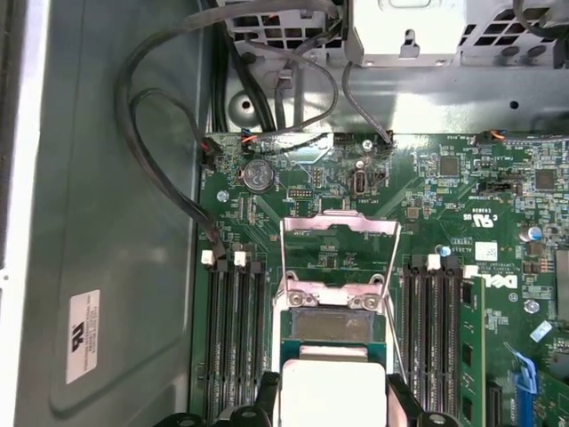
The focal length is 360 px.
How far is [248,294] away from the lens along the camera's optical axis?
0.227 m

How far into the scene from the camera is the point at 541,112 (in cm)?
23.6

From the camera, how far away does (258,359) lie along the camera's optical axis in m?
0.224

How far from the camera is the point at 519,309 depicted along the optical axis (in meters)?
0.214

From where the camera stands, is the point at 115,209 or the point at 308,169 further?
the point at 308,169

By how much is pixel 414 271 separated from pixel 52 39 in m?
0.199

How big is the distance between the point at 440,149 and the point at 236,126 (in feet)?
0.463

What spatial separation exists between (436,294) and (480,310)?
3.1 cm

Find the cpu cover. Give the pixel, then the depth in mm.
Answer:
(339,218), 178 mm

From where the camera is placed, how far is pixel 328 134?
0.770 ft

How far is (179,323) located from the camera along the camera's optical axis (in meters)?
0.216

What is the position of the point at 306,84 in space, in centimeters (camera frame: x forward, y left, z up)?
(25.4, -1.5, 9.5)

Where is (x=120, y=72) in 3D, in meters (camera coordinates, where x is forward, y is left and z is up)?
(0.144, 0.067, 0.059)

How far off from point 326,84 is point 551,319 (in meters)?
0.209

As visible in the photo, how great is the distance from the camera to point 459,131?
24.1cm

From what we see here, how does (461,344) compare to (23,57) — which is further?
(461,344)

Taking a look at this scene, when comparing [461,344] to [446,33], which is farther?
[461,344]

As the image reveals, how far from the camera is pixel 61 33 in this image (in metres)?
0.110
